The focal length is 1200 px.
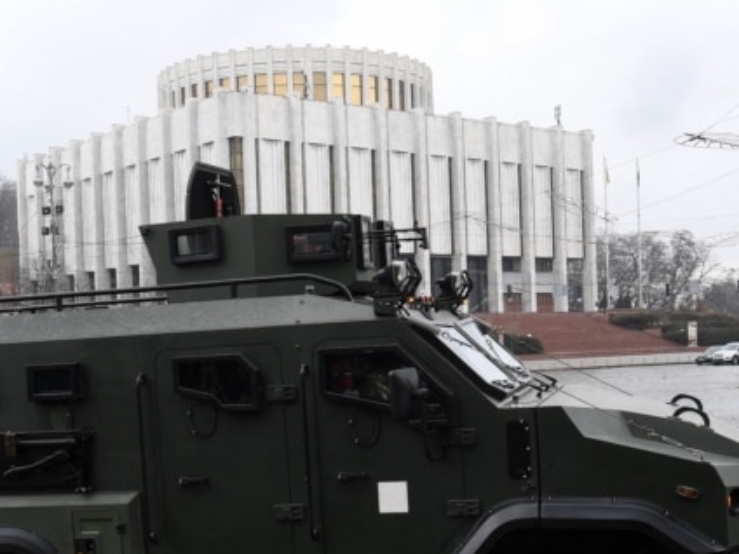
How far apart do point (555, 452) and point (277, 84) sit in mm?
63330

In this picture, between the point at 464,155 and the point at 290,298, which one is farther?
the point at 464,155

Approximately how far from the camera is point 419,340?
19.3 ft

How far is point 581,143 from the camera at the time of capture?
75422 mm

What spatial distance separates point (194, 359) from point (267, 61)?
62630mm

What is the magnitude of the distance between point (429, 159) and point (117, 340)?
62616 millimetres

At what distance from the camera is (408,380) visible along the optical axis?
5612mm

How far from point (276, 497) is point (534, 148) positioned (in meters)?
68.9

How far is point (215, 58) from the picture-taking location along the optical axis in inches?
2660

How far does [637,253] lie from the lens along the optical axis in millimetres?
79191

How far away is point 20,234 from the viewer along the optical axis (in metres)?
75.5

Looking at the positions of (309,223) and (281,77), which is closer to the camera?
(309,223)

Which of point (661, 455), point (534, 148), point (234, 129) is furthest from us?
point (534, 148)

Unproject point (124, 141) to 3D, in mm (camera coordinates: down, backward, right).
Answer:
(-7305, -66527, -13279)

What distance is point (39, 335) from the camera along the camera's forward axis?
6415 millimetres

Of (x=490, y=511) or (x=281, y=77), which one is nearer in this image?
(x=490, y=511)

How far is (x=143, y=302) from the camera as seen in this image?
262 inches

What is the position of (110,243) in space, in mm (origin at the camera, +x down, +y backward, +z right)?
(-1855, -67768, -14367)

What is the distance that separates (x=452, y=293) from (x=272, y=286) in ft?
3.63

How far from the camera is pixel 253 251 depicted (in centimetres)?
693

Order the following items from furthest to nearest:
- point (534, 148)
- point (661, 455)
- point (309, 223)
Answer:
point (534, 148), point (309, 223), point (661, 455)

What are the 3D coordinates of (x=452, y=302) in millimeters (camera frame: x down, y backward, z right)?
(150, -7085, 491)

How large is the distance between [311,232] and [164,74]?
64.2 meters
